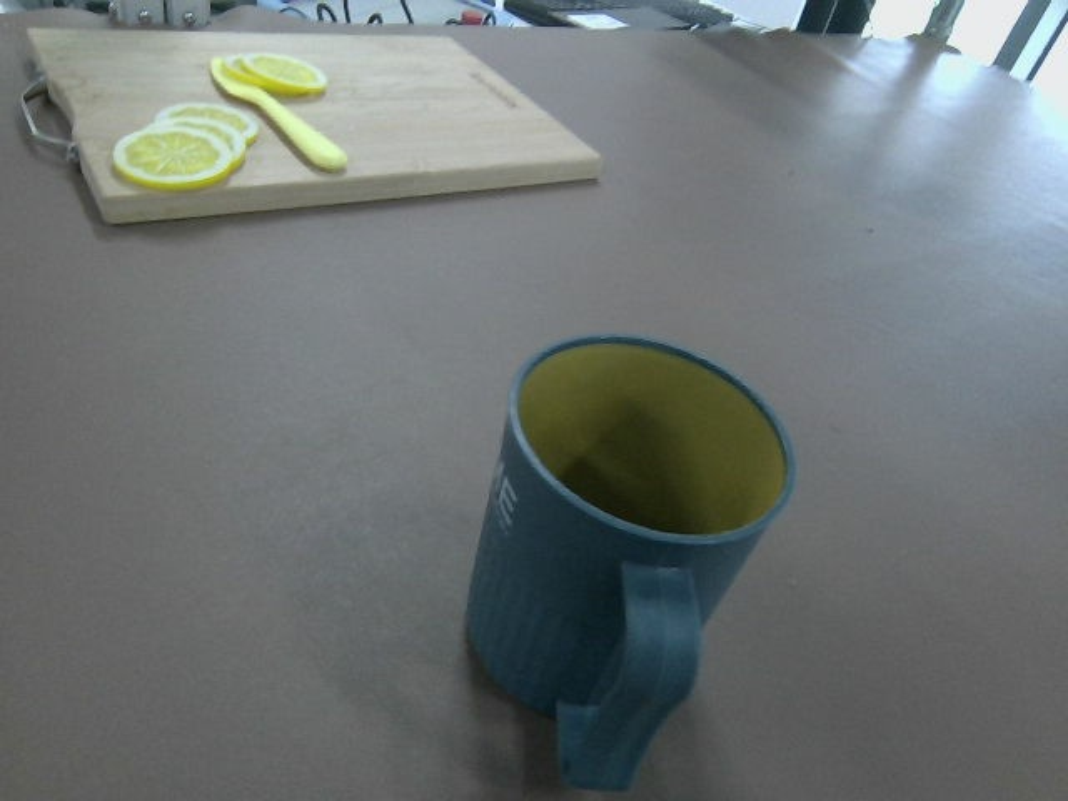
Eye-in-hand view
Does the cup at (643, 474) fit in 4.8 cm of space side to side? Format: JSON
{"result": false}
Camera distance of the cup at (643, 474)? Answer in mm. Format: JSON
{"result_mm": 267}
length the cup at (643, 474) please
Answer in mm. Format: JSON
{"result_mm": 121}
